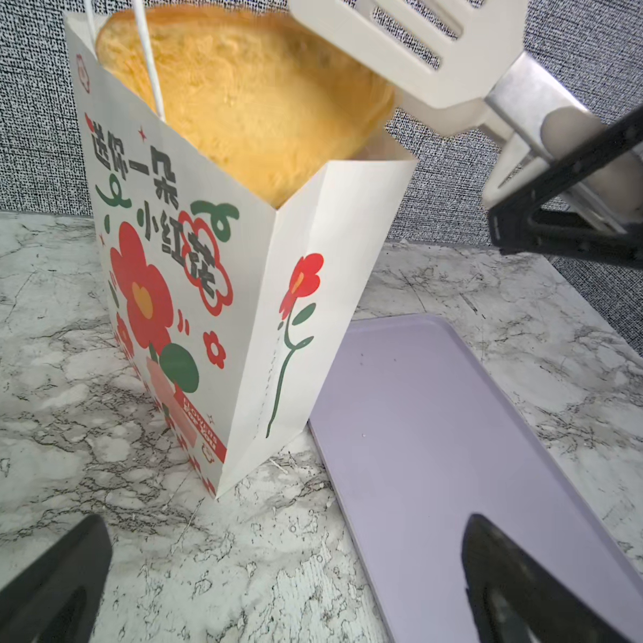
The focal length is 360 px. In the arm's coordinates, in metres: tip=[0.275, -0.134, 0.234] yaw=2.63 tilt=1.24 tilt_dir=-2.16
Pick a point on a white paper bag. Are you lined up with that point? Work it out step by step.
White paper bag: at (236, 282)
Going straight down, the gripper lands at: (206, 640)
Error right in the picture ≈ -0.018 m, ignoring height (the point only appears right of the landing spot because of the viewpoint)
Error up in the picture ≈ 0.104 m
Picture right, in the arm's axes = (cos(yaw), sin(yaw)) = (cos(2.63), sin(2.63)) = (-0.872, 0.490)
Picture up, in the arm's axes = (-sin(yaw), cos(yaw)) = (-0.490, -0.872)
Move = error right · picture right + error up · picture up = -0.018 · (-0.872, 0.490) + 0.104 · (-0.490, -0.872) = (-0.035, -0.100) m
Goal = tip + move = (0.275, -0.134) + (-0.035, -0.100) = (0.240, -0.234) m
Length of the move = √((-0.035)² + (-0.100)²) = 0.106 m
Lined up (within 0.02 m)? 0.106 ≥ 0.02, so no
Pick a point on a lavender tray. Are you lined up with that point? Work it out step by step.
Lavender tray: at (432, 451)
Going straight down, the gripper lands at: (206, 640)
Error right in the picture ≈ 0.224 m
Error up in the picture ≈ 0.153 m
Picture right, in the arm's axes = (cos(yaw), sin(yaw)) = (cos(2.63), sin(2.63)) = (-0.872, 0.490)
Picture up, in the arm's axes = (-sin(yaw), cos(yaw)) = (-0.490, -0.872)
Move = error right · picture right + error up · picture up = 0.224 · (-0.872, 0.490) + 0.153 · (-0.490, -0.872) = (-0.270, -0.024) m
Goal = tip + move = (0.275, -0.134) + (-0.270, -0.024) = (0.005, -0.158) m
Length of the move = √((-0.270)² + (-0.024)²) = 0.271 m
Lined up (within 0.02 m)? 0.271 ≥ 0.02, so no
